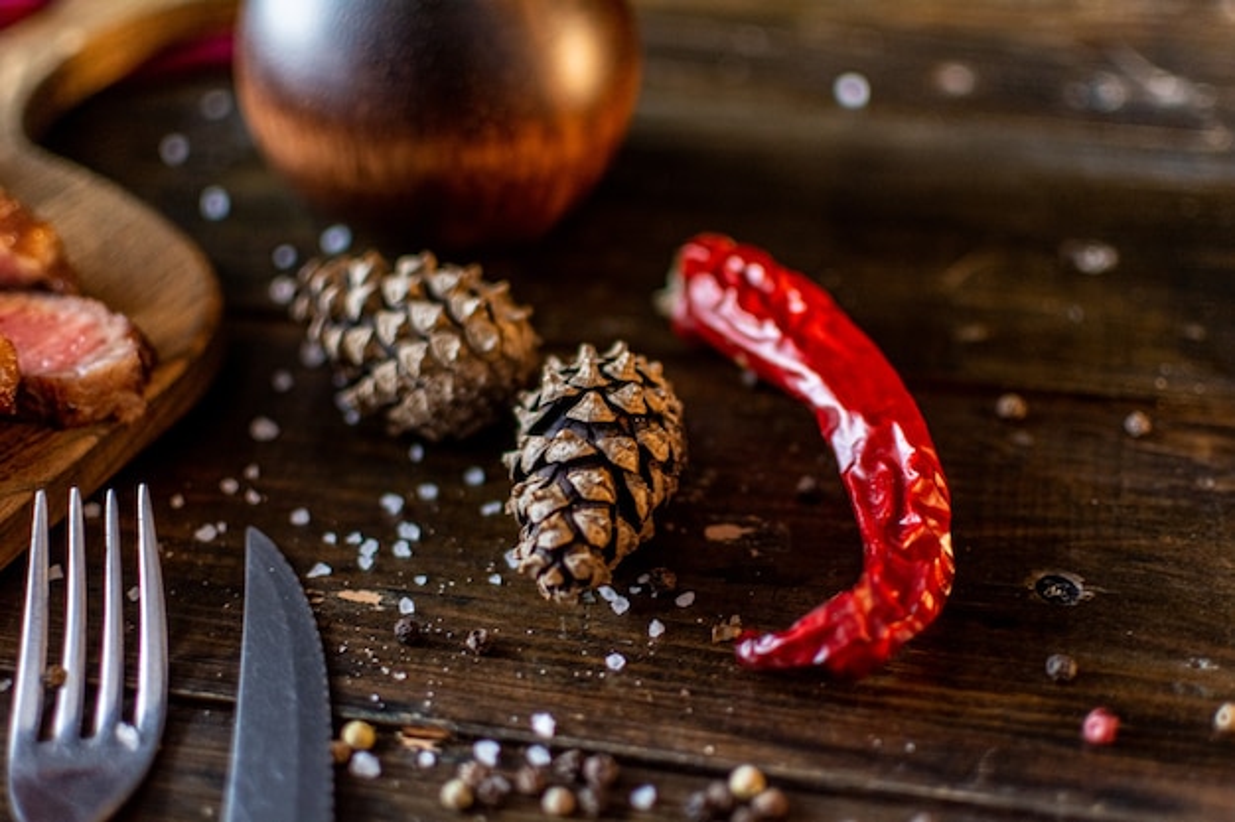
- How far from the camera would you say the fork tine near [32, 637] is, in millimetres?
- Approximately 337 millimetres
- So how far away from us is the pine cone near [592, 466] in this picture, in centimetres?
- Approximately 34.4 centimetres
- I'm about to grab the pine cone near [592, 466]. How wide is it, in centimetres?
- Approximately 2.6 centimetres
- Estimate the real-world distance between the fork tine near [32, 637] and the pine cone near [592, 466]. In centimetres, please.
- Approximately 9.2 centimetres
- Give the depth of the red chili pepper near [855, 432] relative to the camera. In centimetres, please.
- Approximately 37.2 centimetres
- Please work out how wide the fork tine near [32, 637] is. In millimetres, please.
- Approximately 4 millimetres
